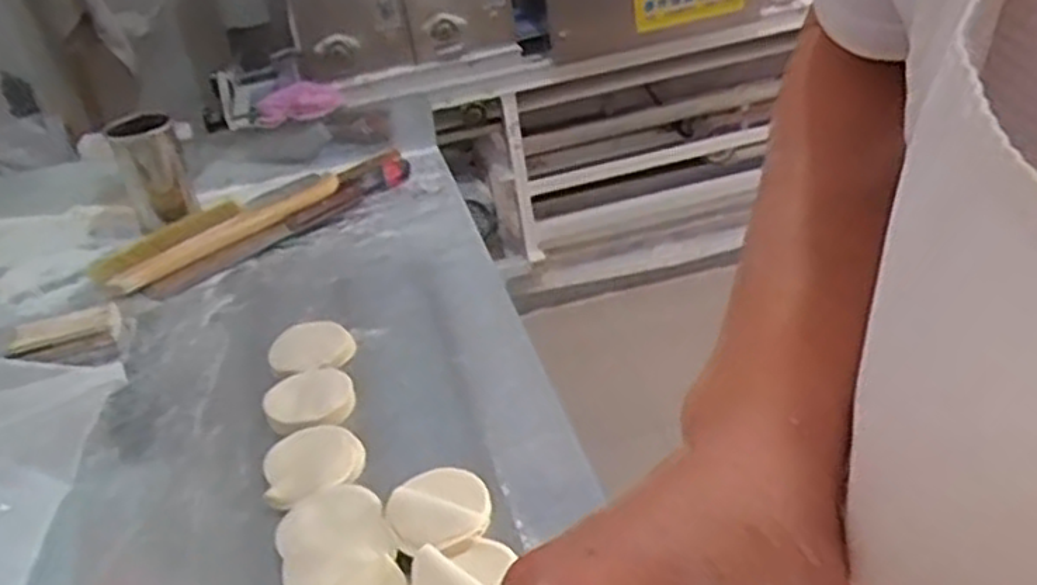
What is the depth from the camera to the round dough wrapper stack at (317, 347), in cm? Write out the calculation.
Edge pixels: (267, 355), (356, 342)
Physical span across the line of sight ≈ 9.9 cm
Span in the image = sqrt((356 - 267)^2 + (355 - 342)^2) = 90 px
Focal length ≈ 920 px
Depth = focal length * physical span / span in the image = 920 * 9.9 / 90 = 101.2 cm
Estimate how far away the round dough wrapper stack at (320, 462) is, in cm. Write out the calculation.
Edge pixels: (263, 494), (365, 449)
Physical span across the line of sight ≈ 10.2 cm
Span in the image = sqrt((365 - 263)^2 + (494 - 449)^2) = 111 px
Depth = focal length * physical span / span in the image = 920 * 10.2 / 111 = 84.5 cm
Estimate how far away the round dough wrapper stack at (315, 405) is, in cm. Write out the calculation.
Edge pixels: (263, 410), (355, 391)
Physical span across the line of sight ≈ 9.5 cm
Span in the image = sqrt((355 - 263)^2 + (410 - 391)^2) = 94 px
Depth = focal length * physical span / span in the image = 920 * 9.5 / 94 = 93.0 cm
